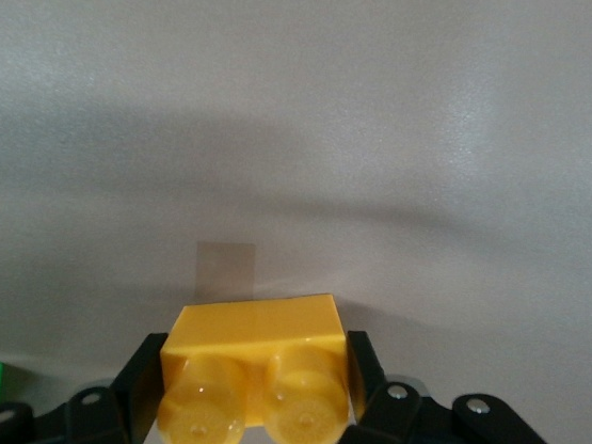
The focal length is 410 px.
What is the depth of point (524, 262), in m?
0.183
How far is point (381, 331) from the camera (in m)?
0.185
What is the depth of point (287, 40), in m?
0.167
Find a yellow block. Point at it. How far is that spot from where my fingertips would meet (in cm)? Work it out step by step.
Where the fingertips would meet: pixel (258, 348), depth ≈ 16.4 cm
Yellow block: pixel (258, 363), depth ≈ 14.7 cm
Forward = object depth − fingertip depth = 14.7 − 16.4 = -1.7 cm
Right of the fingertips ≈ 0.1 cm
Down from the fingertips ≈ -0.1 cm
Distance = √(forward² + right² + down²) = √((-1.7)² + 0.1² + (-0.1)²) = 1.7 cm
